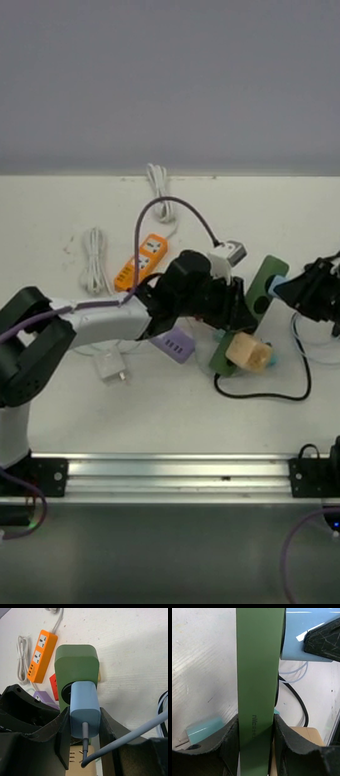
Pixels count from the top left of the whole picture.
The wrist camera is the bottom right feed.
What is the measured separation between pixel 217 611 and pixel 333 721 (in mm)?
361

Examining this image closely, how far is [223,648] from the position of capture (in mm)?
234

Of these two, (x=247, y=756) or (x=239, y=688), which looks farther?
(x=247, y=756)

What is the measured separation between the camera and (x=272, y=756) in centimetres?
13.5

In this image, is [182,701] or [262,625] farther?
[182,701]

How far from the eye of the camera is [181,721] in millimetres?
191

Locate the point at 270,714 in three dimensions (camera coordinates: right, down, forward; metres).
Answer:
(0.012, 0.017, 0.111)

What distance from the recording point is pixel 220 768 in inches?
2.81

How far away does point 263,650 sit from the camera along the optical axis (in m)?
0.091

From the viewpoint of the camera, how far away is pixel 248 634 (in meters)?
0.087

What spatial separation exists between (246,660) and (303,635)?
0.045 meters

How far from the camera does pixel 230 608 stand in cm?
25.0

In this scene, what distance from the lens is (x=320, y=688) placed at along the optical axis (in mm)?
354

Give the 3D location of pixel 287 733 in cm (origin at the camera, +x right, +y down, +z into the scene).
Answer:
(2.0, 2.6, 9.0)

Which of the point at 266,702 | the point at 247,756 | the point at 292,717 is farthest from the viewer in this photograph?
the point at 292,717

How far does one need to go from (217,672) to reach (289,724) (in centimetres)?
16.8

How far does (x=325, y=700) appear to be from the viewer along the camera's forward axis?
1.173 ft

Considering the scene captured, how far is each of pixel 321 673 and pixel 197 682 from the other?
29.8 cm

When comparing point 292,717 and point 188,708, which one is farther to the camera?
point 292,717

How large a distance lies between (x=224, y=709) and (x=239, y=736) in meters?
0.107

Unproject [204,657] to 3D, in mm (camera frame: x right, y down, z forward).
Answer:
(-75, -51, 217)

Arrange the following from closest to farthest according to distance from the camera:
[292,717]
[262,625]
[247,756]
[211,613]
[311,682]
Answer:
1. [262,625]
2. [247,756]
3. [211,613]
4. [292,717]
5. [311,682]

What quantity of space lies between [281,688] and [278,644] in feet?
0.660
